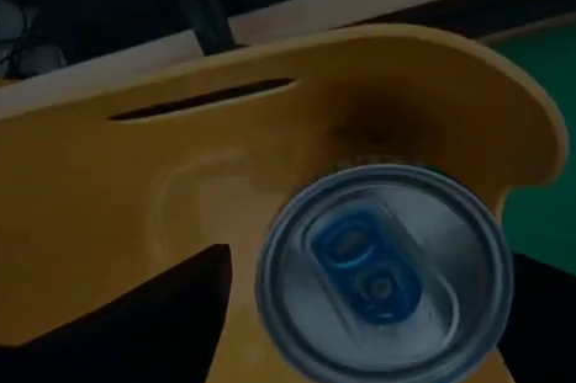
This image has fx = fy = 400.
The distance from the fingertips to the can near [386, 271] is 0.03 m.
